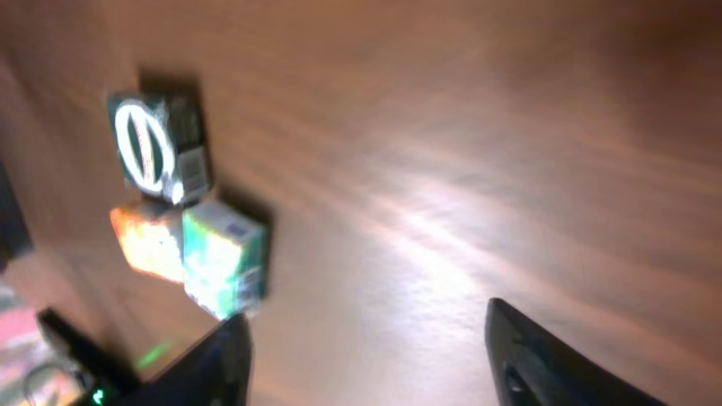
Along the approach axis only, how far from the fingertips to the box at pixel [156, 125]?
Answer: Estimated 5.6 inches.
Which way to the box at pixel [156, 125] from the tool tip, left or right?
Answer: Easy: left.
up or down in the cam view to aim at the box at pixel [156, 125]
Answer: Move the hand up.
